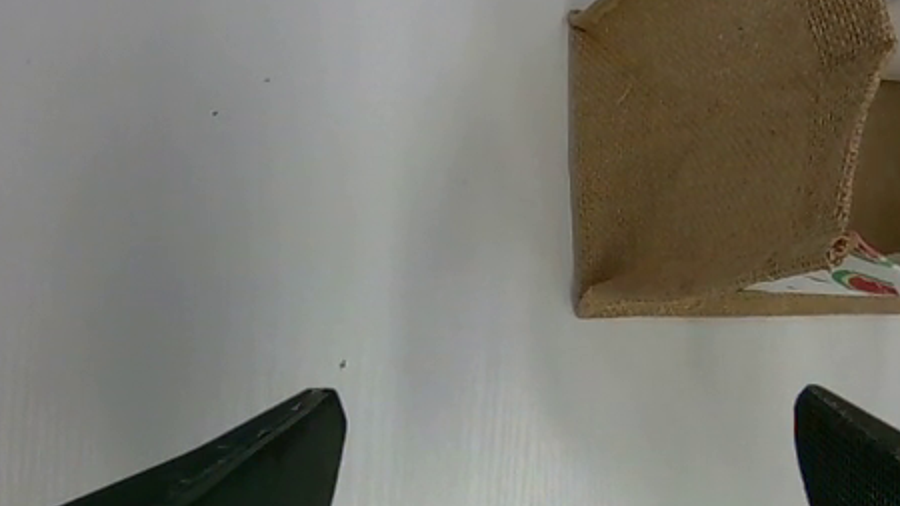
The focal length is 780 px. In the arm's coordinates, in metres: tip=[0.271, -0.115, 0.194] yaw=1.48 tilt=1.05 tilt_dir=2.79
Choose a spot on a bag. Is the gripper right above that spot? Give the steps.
Bag: pixel (797, 115)
Spot straight below the gripper: (380, 405)
Gap right in the picture ≈ 0.090 m
Gap up in the picture ≈ 0.083 m
Picture right, in the arm's axes = (cos(yaw), sin(yaw)) = (cos(1.48), sin(1.48)) = (0.091, 0.996)
Picture up, in the arm's axes = (-sin(yaw), cos(yaw)) = (-0.996, 0.091)
Move = gap right × picture right + gap up × picture up = 0.090 × (0.091, 0.996) + 0.083 × (-0.996, 0.091) = (-0.074, 0.097) m
Target = tip + move = (0.271, -0.115) + (-0.074, 0.097) = (0.197, -0.018) m
Length of the move = √((-0.074)² + 0.097²) = 0.122 m
Lined up (within 0.02 m)? 0.122 ≥ 0.02, so no
